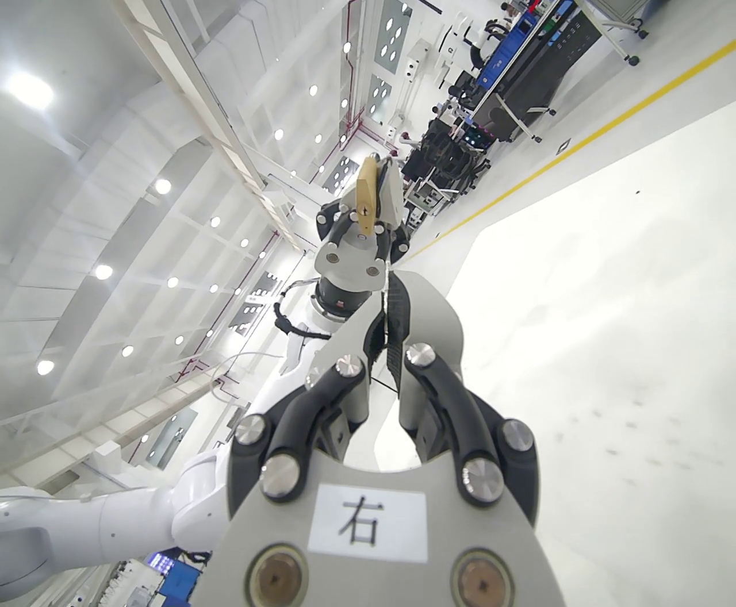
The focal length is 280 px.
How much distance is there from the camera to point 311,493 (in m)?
0.067

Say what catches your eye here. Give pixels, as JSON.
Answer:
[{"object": "keyhole", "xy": [362, 212]}]

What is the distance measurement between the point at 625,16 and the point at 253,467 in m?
3.608

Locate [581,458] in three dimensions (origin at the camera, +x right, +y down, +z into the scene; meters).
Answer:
(0.178, 0.148, 0.227)

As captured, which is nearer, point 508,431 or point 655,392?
point 508,431

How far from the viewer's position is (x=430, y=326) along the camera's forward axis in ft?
0.373

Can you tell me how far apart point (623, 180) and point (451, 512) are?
0.463 metres

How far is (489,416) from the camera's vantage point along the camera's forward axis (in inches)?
3.55

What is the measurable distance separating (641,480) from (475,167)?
5.501m

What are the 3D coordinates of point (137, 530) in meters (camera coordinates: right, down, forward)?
(-0.364, 0.368, 0.355)

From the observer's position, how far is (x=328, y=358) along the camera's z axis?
10.6 centimetres

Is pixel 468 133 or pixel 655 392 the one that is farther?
pixel 468 133

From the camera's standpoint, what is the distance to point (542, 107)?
316.0 cm

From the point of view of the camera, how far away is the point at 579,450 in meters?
0.232

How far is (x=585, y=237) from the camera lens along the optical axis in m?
0.363

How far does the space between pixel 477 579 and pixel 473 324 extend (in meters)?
0.492

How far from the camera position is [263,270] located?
24.112 feet

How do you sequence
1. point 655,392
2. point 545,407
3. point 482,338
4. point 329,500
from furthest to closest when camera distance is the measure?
point 482,338, point 545,407, point 655,392, point 329,500
